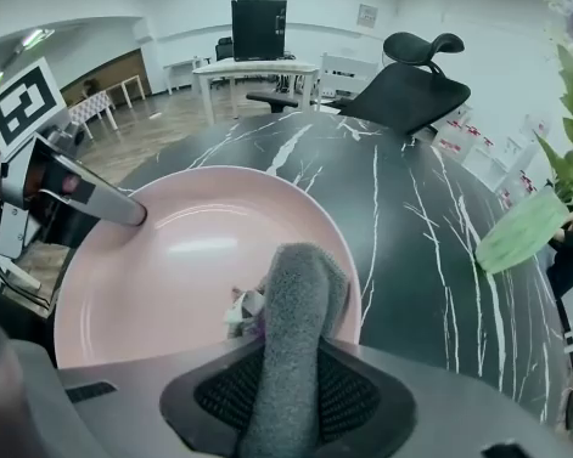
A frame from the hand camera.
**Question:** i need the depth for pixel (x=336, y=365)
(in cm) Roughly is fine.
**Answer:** 7 cm

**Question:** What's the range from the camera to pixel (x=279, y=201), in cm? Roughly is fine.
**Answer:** 19 cm

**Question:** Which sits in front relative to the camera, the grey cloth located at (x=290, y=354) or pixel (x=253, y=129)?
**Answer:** The grey cloth located at (x=290, y=354)

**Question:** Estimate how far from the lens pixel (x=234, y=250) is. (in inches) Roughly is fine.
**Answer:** 7 in

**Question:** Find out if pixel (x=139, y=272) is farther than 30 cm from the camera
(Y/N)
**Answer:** N

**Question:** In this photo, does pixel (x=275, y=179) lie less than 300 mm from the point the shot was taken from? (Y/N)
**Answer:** Y

